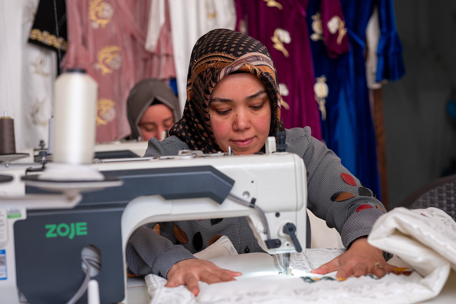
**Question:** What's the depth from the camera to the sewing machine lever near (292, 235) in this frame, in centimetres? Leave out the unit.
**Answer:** 133.9

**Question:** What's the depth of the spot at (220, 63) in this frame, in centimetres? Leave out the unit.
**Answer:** 161.8

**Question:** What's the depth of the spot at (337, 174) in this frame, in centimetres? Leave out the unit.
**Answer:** 159.6

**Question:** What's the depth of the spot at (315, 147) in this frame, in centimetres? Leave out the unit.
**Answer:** 170.6

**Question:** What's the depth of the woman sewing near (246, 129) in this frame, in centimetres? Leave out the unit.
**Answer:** 161.3

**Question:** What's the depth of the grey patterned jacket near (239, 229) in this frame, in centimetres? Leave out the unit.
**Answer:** 162.1

